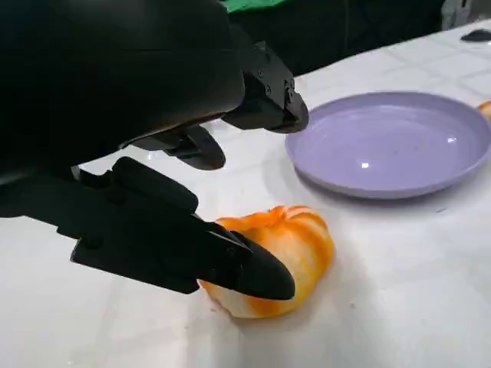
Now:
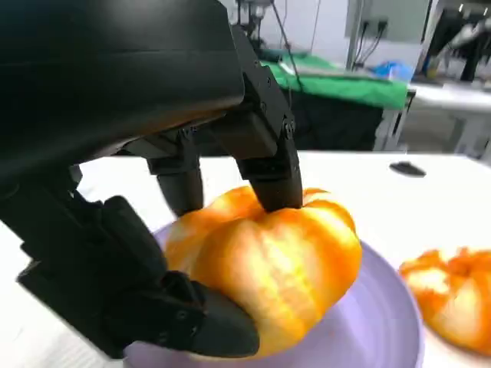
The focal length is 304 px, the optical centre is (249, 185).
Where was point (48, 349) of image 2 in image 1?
[260, 196]
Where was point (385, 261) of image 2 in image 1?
[461, 108]
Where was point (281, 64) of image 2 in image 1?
out of view
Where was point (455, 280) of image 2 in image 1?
out of view
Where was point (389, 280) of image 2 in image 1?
[466, 119]
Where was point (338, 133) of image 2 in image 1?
[401, 23]
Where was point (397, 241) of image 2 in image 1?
[473, 97]
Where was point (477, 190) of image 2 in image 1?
out of view
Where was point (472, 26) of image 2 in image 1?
out of view
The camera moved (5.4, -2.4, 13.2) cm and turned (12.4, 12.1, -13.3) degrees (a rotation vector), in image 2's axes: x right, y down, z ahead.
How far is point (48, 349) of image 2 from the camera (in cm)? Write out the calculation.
Match in image 1: (260, 196)
Lens distortion: small
Without the rotation = (260, 196) rotated by (-12.4, -12.1, 13.3) degrees = (184, 259)
Parallax in x = 184 - 48 = 136 px
Pixels from centre = 184 - 249 = -65 px
Depth = (focal length * move right - pixels from centre * move ahead) / parallax = (304 * 5.4 - (-65) * 13.2) / 136 = (1641.6 - (-858)) / 136 = 2499.6 / 136 = 18.4 cm
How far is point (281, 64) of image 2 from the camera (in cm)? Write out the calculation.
Match in image 1: out of view, so can't triangulate
Estimated depth: about 96.9 cm
